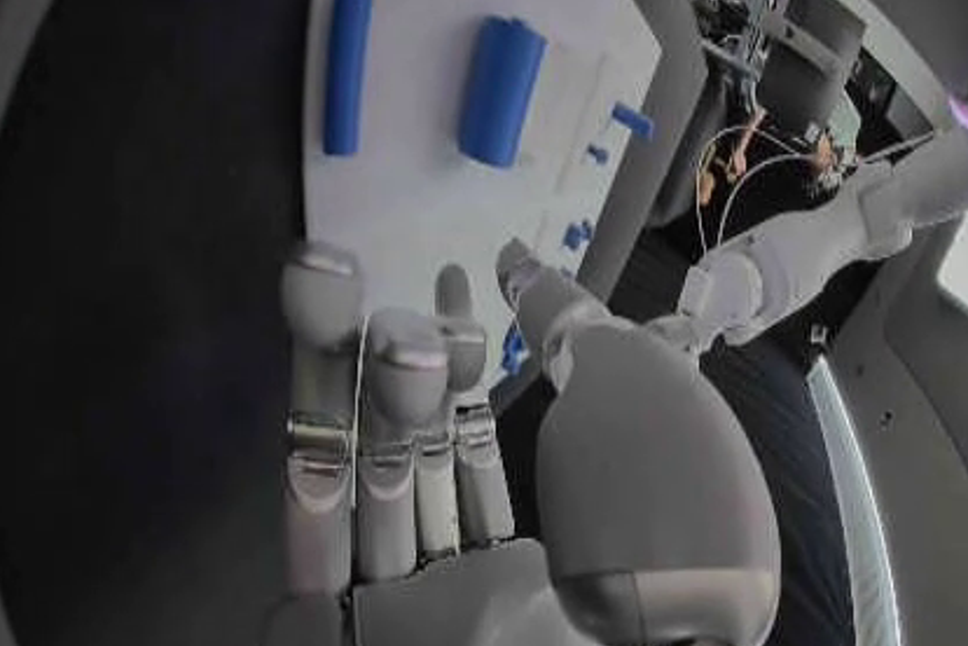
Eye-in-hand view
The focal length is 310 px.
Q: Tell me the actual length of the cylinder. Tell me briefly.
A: In the real world, the longest dimension of the cylinder is about 2.4 inches.
